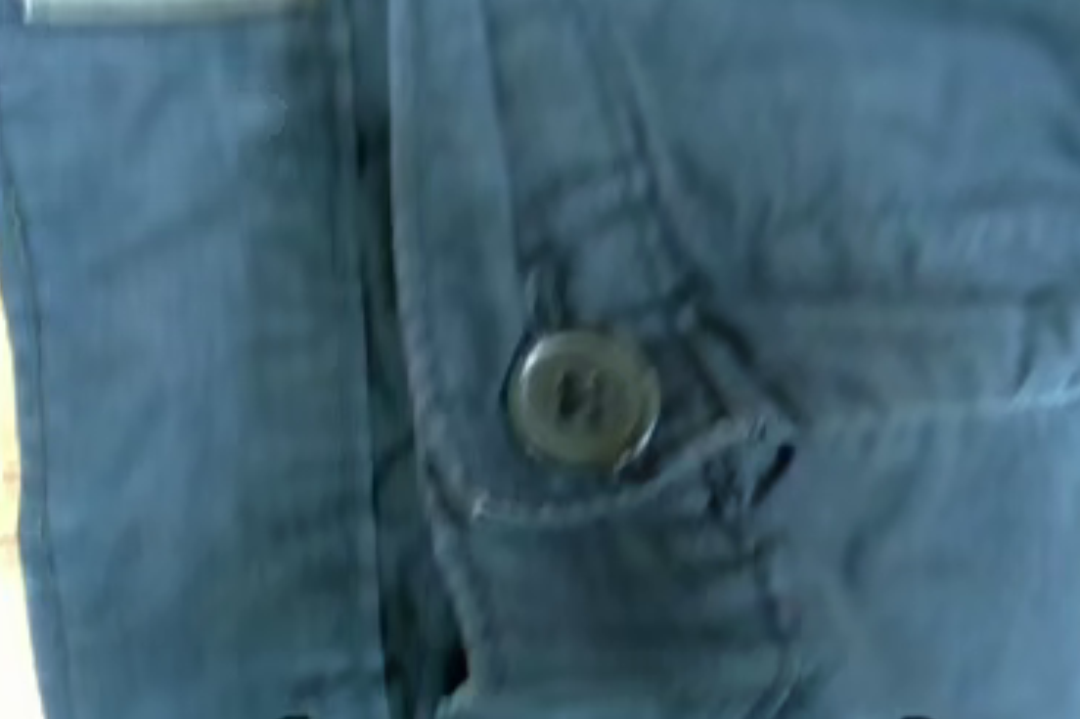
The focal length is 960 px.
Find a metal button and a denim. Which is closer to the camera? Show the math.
Metal button: at (585, 382), depth ≈ 12.6 cm
Denim: at (1034, 186), depth ≈ 15.1 cm
Depths: 12.6 < 15.1
Closer: metal button
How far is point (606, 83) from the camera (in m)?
0.123
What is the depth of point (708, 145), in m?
0.129
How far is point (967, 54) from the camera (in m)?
0.144
